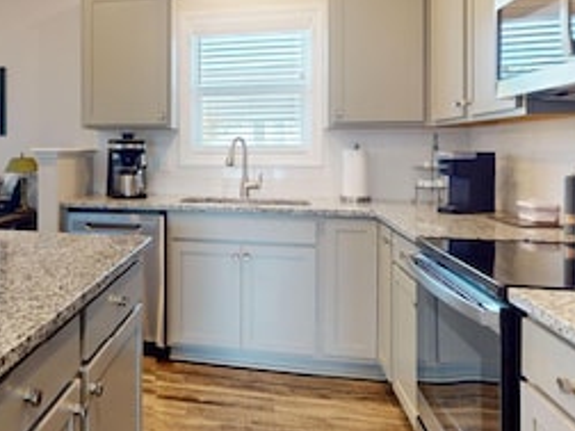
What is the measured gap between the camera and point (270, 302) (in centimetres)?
332

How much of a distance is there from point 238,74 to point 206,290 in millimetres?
1424

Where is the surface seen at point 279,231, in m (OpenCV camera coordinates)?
(-0.08, 0.08, 3.27)

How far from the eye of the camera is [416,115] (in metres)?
3.49

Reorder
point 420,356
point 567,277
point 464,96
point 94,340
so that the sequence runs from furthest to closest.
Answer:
point 464,96
point 420,356
point 567,277
point 94,340

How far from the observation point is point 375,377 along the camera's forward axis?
3427 millimetres

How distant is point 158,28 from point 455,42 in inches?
63.0

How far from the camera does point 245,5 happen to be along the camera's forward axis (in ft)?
12.1

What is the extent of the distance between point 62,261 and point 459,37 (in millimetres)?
2256

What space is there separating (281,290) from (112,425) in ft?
5.80

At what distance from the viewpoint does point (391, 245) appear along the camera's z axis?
303cm

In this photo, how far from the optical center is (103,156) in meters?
3.82

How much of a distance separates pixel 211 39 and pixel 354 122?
1071mm

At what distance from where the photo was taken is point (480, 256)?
2.02 m

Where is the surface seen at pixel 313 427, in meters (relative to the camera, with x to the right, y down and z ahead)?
(0.07, 0.92, 2.81)

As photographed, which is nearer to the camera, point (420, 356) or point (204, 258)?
point (420, 356)

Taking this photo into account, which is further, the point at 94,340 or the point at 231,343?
the point at 231,343

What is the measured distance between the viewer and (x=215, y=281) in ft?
10.9

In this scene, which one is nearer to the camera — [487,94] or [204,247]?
[487,94]

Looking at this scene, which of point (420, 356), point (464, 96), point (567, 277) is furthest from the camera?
point (464, 96)

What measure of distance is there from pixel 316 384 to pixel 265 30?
6.93 feet

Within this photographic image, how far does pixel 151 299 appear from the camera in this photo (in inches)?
130

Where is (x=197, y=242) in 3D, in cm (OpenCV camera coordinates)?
(-53, 15, 328)
